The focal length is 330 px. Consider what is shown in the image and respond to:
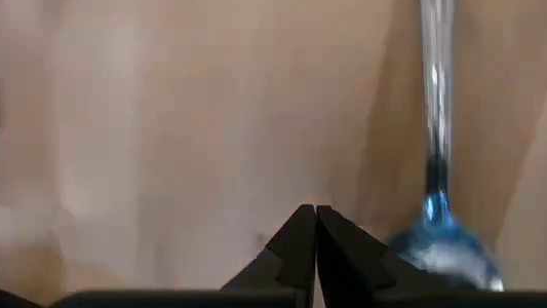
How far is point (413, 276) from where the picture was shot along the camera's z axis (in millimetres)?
60

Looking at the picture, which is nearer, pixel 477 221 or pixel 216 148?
pixel 477 221

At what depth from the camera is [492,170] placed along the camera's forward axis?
3.77 inches

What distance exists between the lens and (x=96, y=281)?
165 mm

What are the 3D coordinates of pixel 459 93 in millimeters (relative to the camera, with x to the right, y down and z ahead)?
(52, -17, 92)

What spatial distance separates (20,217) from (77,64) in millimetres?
92

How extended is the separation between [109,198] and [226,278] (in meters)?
0.064

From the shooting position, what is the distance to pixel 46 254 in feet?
0.575

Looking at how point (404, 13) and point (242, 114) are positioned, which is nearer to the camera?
point (404, 13)

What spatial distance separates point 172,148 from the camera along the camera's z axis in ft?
0.437

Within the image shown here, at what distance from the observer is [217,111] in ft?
0.404

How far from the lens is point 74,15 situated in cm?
13.5

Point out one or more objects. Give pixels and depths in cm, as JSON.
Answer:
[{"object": "silver spoon", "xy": [435, 174], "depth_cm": 9.7}]

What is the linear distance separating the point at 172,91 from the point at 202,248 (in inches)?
2.50

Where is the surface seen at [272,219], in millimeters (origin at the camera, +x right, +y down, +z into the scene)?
(0, 24, 122)

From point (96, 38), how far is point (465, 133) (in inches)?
5.43

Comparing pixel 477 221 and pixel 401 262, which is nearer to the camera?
pixel 401 262

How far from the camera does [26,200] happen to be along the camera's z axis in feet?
0.561
